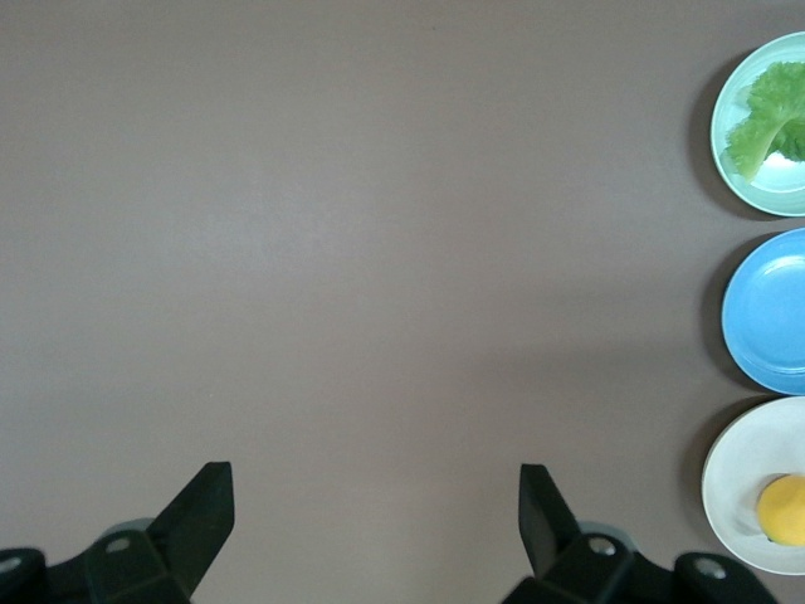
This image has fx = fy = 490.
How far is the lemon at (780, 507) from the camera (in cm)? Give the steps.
Physical span ≈ 7.7 cm
Edges: (780, 477), (780, 544)
Span in pixels = 544 − 477 = 67 px
Distance = focal length × physical span / span in pixels = 490 × 7.7 / 67 = 56.3 cm
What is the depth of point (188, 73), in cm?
58.5
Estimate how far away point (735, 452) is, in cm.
59.4
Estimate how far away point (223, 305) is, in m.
0.614
